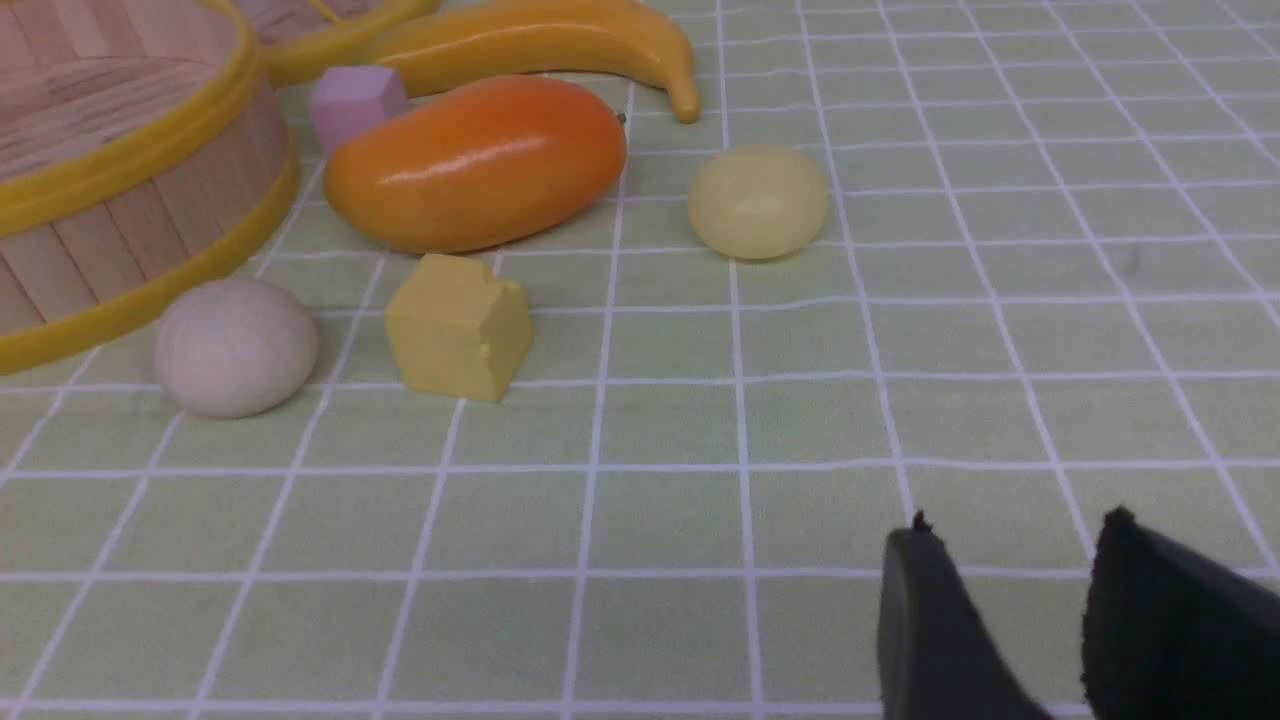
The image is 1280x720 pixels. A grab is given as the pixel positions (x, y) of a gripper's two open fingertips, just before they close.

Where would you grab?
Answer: [[138, 413], [348, 327]]

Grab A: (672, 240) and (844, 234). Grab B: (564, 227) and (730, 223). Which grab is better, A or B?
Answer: A

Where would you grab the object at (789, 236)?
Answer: [[656, 242], [861, 220]]

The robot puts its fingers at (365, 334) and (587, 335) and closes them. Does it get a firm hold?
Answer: Yes

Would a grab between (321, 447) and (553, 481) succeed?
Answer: No

